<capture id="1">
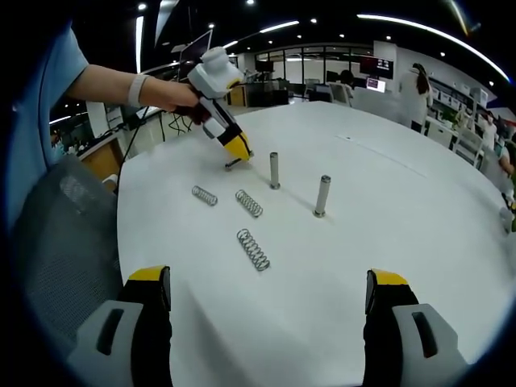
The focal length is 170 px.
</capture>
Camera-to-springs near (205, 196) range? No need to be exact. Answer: approximately 26cm
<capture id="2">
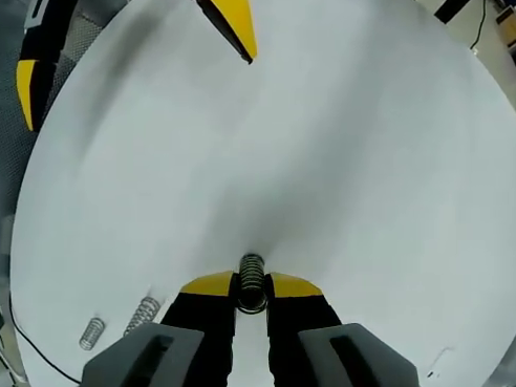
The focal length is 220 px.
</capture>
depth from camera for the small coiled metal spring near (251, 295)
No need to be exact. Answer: approximately 10cm
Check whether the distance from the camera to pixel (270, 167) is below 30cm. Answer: yes
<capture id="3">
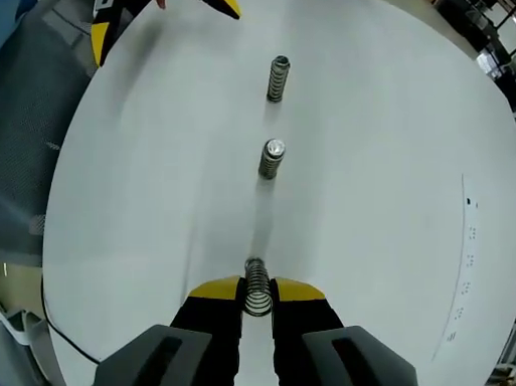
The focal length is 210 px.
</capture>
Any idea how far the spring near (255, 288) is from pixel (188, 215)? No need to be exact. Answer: approximately 10cm
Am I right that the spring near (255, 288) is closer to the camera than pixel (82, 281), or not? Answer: yes
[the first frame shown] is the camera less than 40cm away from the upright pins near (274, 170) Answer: yes
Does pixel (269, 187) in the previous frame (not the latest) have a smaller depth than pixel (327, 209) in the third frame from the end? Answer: yes
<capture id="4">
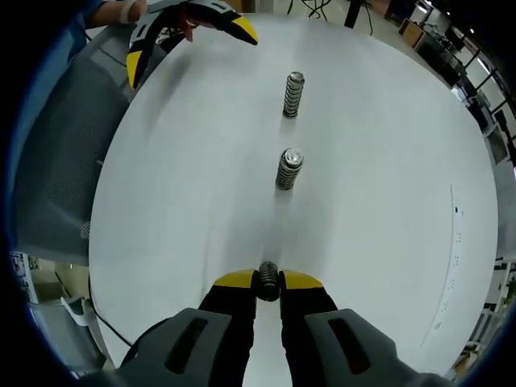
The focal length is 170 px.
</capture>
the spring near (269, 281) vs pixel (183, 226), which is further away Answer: pixel (183, 226)
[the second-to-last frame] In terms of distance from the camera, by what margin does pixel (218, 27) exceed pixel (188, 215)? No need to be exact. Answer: approximately 5cm
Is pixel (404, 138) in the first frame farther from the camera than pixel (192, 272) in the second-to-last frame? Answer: yes
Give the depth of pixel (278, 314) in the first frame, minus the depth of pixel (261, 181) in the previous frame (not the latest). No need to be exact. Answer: -6cm
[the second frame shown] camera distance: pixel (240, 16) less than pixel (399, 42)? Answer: yes
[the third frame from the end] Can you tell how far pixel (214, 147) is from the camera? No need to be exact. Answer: approximately 15cm
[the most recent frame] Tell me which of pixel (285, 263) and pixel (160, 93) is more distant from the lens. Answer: pixel (160, 93)
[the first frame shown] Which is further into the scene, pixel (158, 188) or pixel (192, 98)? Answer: pixel (158, 188)
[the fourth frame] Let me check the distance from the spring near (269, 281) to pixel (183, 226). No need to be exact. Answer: approximately 10cm
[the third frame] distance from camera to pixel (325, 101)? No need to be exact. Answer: approximately 21cm
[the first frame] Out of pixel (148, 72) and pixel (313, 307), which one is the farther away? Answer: pixel (148, 72)
